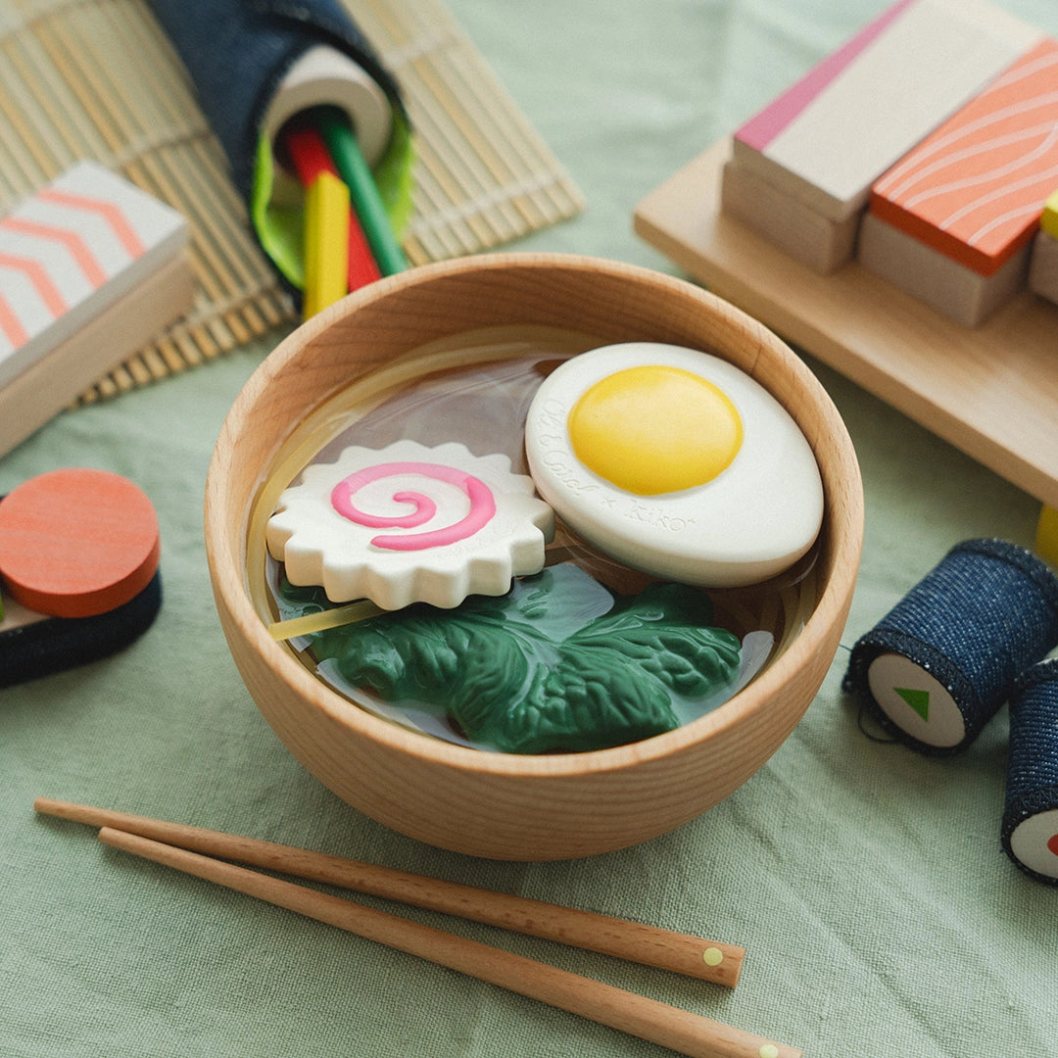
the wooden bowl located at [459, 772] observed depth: 0.298 m.
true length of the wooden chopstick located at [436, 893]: 0.133 m.
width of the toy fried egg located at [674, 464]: 0.057 m.
